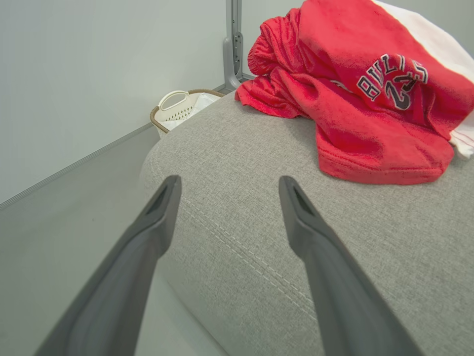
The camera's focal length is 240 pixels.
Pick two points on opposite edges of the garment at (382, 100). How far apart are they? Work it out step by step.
Actual size ~ 20.8 cm
Edge pixels: (282, 16), (451, 158)
Size in pixels = sqrt((451 - 282)**2 + (158 - 16)**2) = 221 px
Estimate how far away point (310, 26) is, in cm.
22.1
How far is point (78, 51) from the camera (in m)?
0.525
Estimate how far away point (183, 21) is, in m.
0.689
